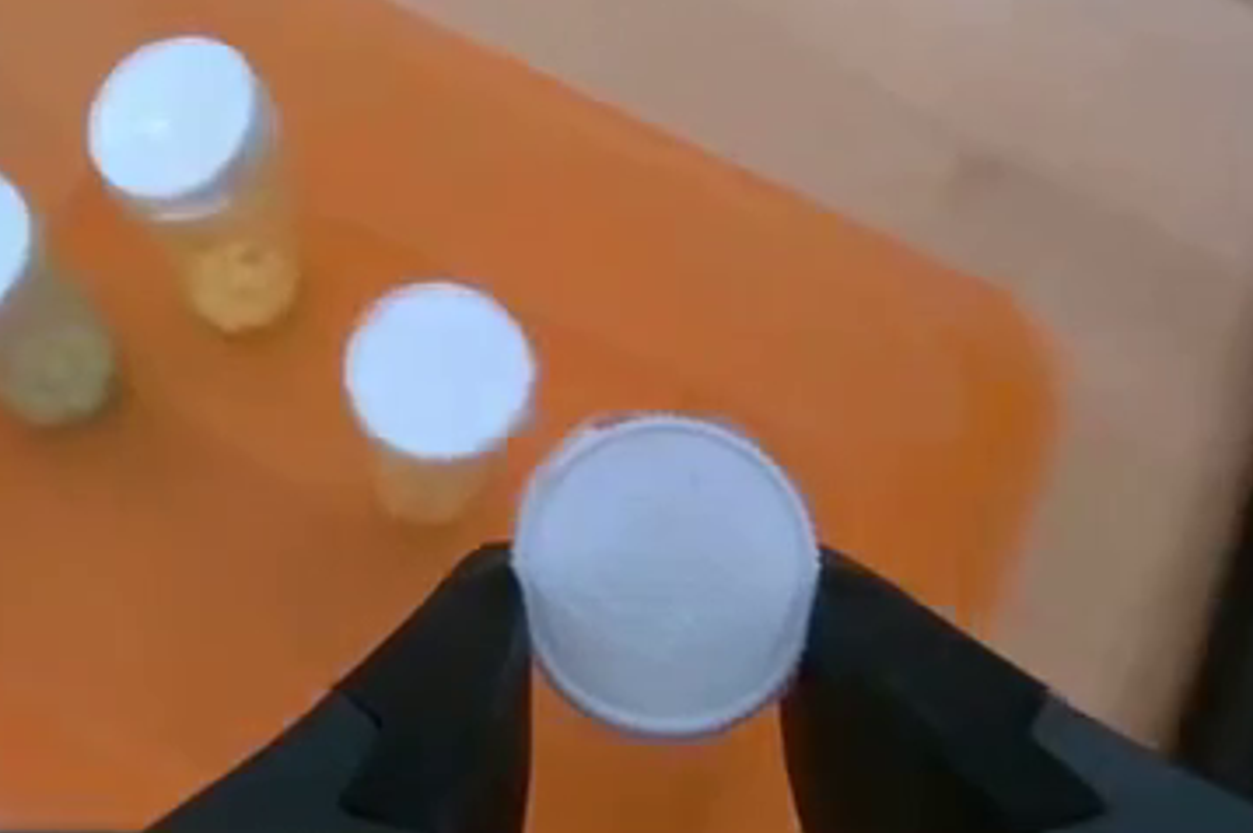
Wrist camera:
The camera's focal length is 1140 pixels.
To separate the bottle at (180,113) from the white cap at (670,551) by inserting the gripper between them, on which side of the white cap at (670,551) does it enter in the image, left or right?
A: left
B: right
A
To fix the centring error on the bottle at (180,113), should the camera be rotated left or right?
A: right
B: left
B
Scanning the photo from its right edge to its left, does the centre come before or after the orange bin at (40,610)?
A: before
B: after
A
